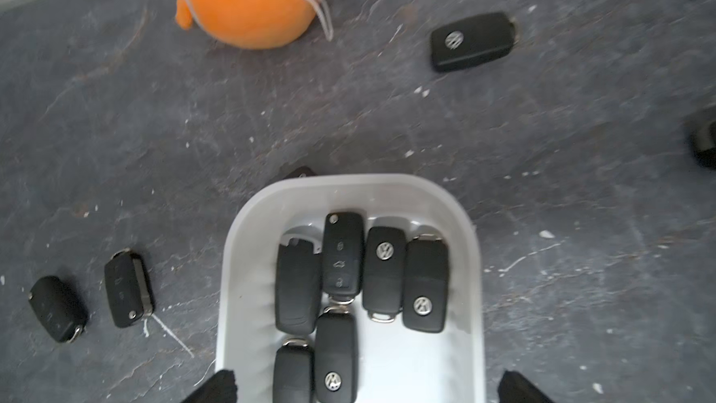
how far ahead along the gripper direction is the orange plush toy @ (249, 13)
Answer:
18.1 cm.
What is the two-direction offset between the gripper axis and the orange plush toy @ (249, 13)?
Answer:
Left 9.2 cm, up 13.0 cm.
